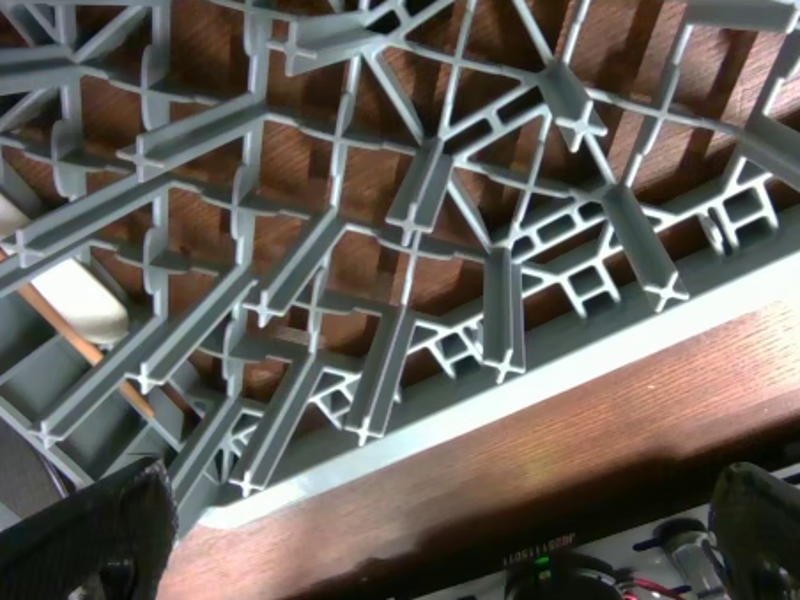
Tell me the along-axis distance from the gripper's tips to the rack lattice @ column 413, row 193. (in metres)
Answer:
0.094 m.
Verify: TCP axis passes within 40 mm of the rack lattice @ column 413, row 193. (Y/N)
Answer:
Y.
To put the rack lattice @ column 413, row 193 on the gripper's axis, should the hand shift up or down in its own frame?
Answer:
Up.
